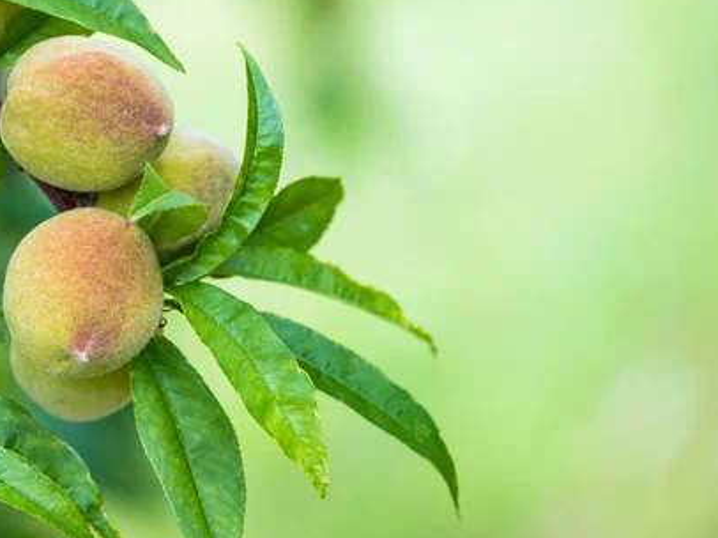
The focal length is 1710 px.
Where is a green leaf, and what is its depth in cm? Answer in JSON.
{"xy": [6, 436], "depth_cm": 46.1}
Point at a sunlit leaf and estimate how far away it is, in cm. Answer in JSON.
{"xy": [191, 455], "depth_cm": 45.8}
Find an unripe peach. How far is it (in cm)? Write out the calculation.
Position in the image: (84, 114)
Edges: (6, 96), (168, 135)
Size in the image = sqrt((168 - 6)**2 + (135 - 96)**2) = 167 px
Physical size ~ 4.7 cm
Distance from the camera = focal length * physical size / size in the image = 1710 * 4.7 / 167 = 48.1 cm
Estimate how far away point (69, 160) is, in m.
0.475
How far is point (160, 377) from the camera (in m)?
0.472
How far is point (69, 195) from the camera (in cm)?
49.8
